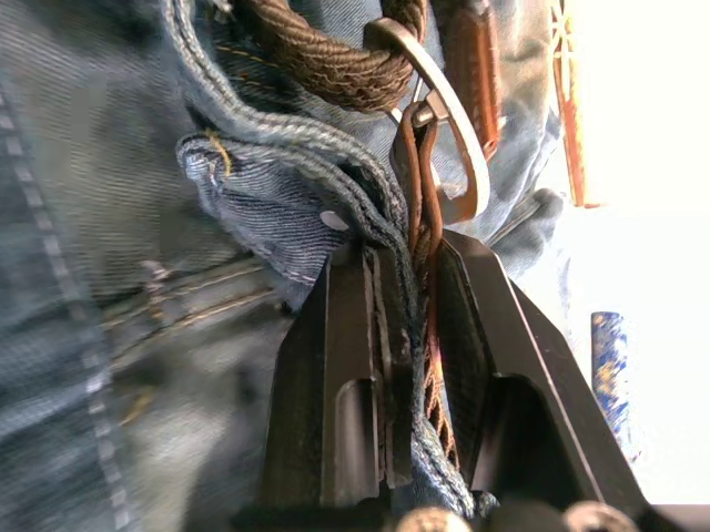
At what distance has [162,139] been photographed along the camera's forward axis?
9.6 centimetres

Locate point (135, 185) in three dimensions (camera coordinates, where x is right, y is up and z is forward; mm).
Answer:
(-48, 17, 95)

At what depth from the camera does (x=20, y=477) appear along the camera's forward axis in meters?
0.075

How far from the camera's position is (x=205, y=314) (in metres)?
0.104

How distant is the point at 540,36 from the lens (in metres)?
0.272

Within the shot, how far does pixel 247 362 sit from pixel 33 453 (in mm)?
46

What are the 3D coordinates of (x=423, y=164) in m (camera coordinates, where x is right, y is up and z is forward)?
(0.013, 0.019, 0.085)

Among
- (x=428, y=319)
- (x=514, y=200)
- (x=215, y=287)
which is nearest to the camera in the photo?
(x=428, y=319)

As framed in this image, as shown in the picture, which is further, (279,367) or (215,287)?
(215,287)

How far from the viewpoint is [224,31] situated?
0.085 meters

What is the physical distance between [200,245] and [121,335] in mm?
26

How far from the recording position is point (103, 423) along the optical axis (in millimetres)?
85

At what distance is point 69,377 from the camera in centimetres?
8.2

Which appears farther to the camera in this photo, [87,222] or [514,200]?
[514,200]

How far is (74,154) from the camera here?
0.088 m

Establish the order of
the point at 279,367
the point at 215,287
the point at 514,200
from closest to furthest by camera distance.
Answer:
the point at 279,367, the point at 215,287, the point at 514,200

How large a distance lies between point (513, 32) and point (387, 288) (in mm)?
247

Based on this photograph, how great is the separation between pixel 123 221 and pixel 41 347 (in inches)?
1.15

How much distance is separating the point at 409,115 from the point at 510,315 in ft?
0.141

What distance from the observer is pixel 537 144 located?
9.95 inches

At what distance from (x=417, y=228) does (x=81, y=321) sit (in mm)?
68

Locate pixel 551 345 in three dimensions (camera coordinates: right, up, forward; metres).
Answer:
(0.029, -0.012, 0.064)

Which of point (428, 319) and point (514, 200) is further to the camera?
point (514, 200)
